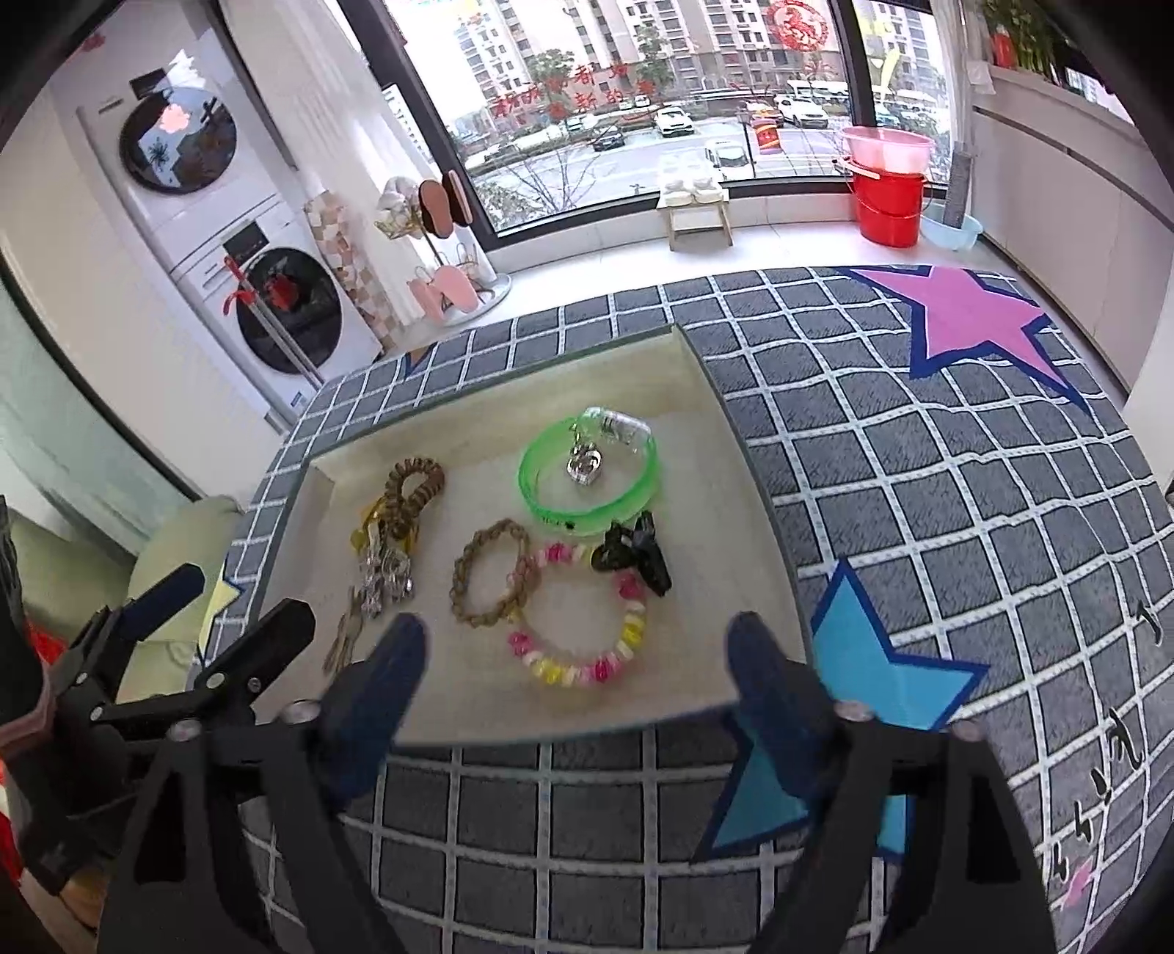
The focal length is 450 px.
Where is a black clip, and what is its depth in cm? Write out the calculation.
Location: (625, 548)
Endpoints: (596, 570), (660, 551)
Apparent size = sqrt((660 - 596)^2 + (570 - 551)^2) = 67 px
True size: about 2.9 cm
Depth = focal length * true size / apparent size = 450 * 2.9 / 67 = 19.5 cm
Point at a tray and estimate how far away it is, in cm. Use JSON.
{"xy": [715, 528], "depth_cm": 20.1}
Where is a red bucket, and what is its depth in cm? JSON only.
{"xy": [886, 200], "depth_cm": 104.5}
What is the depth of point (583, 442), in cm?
24.5
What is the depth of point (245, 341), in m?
1.081
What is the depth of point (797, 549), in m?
0.183
